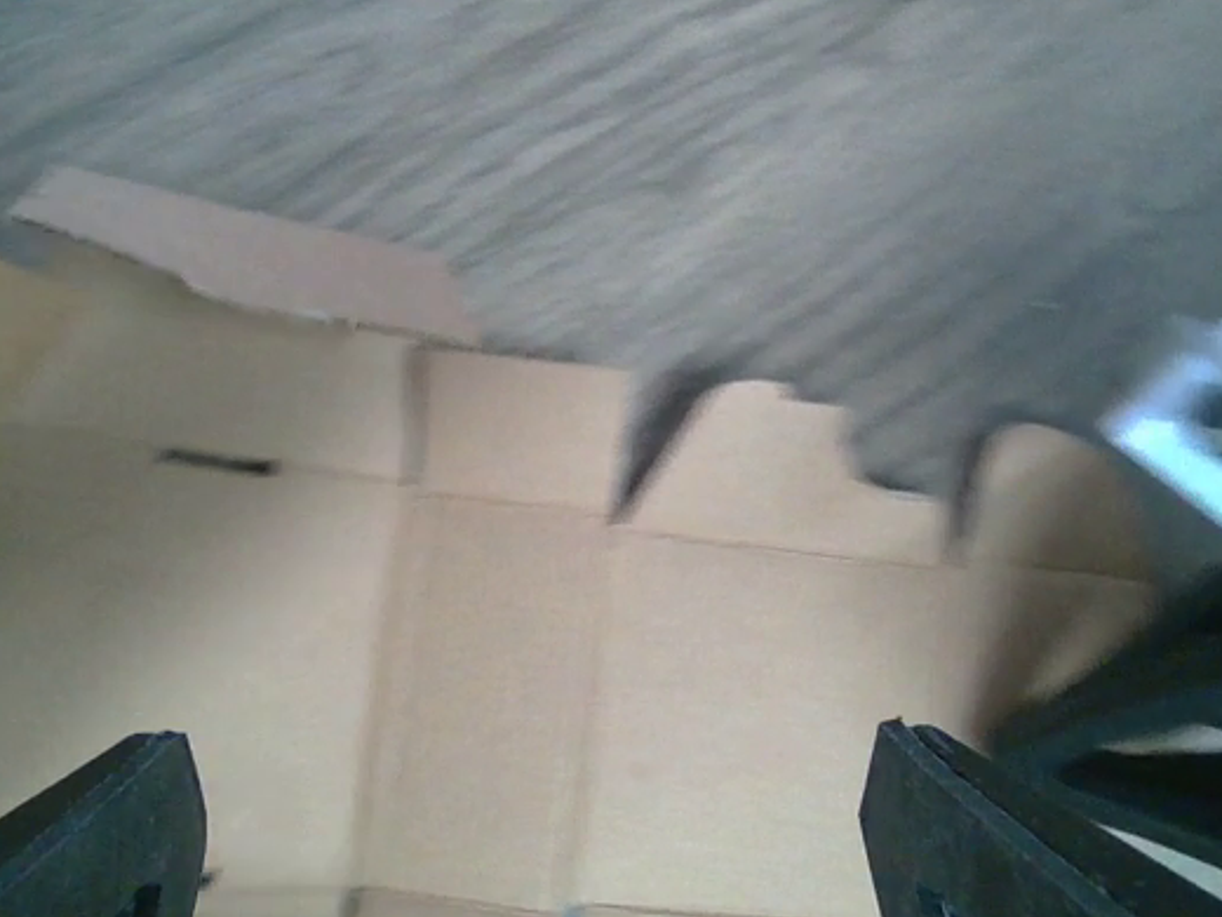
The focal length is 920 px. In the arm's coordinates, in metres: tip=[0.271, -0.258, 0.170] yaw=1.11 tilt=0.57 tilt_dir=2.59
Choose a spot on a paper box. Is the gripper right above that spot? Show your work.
Paper box: pixel (544, 652)
Spot straight below the gripper: (500, 654)
Gap right in the picture ≈ 0.012 m
Gap up in the picture ≈ 0.000 m
Picture right, in the arm's axes = (cos(yaw), sin(yaw)) = (cos(1.11), sin(1.11)) = (0.445, 0.896)
Picture up, in the arm's axes = (-sin(yaw), cos(yaw)) = (-0.896, 0.445)
Move = gap right * picture right + gap up * picture up = 0.012 * (0.445, 0.896) + 0.000 * (-0.896, 0.445) = (0.005, 0.011) m
Goal = tip + move = (0.271, -0.258) + (0.005, 0.011) = (0.276, -0.247) m
Distance to move = sqrt(0.005^2 + 0.011^2) = 0.012 m
Lined up (within 0.02 m)? 0.012 < 0.02, so yes
